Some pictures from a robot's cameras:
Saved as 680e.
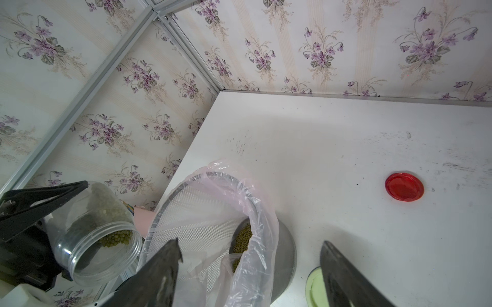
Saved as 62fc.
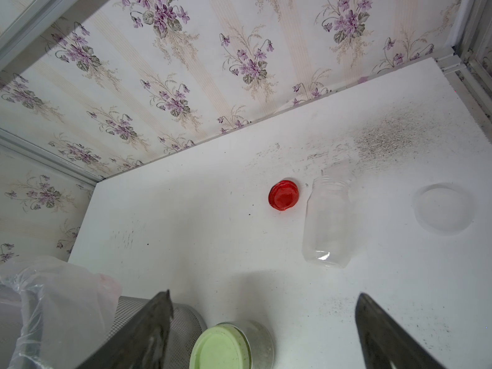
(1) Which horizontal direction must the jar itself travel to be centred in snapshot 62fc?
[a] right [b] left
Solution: b
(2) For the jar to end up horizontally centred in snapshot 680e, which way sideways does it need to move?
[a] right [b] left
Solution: a
